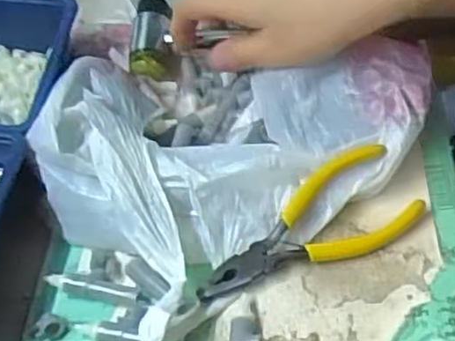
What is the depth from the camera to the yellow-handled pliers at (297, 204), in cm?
32.2
